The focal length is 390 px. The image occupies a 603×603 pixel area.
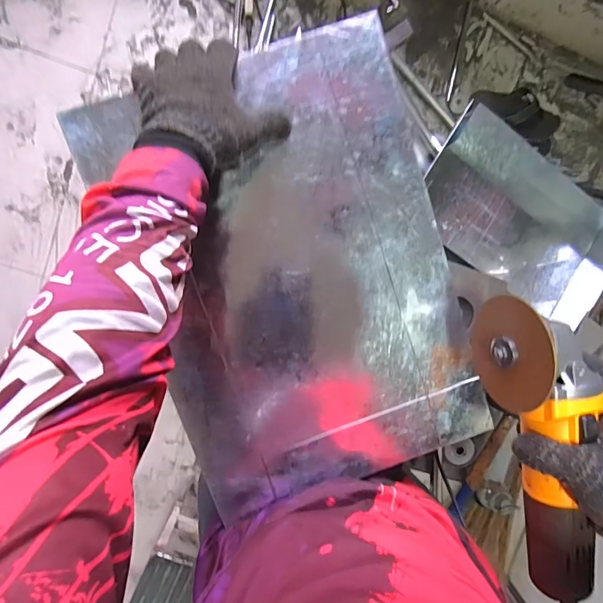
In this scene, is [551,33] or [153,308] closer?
[153,308]

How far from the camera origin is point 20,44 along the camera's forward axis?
3.592 ft

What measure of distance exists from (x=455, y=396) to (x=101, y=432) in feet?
1.318

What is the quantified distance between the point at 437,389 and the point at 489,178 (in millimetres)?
462

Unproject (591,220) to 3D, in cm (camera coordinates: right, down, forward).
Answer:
(57.3, -15.8, 75.7)

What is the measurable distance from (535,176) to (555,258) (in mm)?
170

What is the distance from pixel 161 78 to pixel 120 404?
305 mm

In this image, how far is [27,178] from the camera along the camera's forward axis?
116.0 cm

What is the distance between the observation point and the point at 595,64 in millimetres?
1286

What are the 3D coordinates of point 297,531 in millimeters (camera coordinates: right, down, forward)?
(-3, 215, 349)

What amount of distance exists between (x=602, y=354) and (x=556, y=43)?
3.313 ft

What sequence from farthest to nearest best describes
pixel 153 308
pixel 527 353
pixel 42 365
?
pixel 527 353
pixel 153 308
pixel 42 365

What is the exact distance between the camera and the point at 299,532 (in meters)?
0.346

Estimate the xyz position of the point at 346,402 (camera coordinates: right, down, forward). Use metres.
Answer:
(0.055, 0.125, 0.469)

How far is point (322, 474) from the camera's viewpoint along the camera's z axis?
0.466m

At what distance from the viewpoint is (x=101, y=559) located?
0.178 metres

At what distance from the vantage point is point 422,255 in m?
0.461

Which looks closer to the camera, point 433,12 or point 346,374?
point 346,374

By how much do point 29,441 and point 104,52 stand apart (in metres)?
1.267

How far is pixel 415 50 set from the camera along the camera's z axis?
1223 millimetres

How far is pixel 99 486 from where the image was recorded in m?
0.193

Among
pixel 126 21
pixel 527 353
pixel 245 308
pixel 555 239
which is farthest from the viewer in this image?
pixel 126 21

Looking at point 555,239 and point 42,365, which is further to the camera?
point 555,239
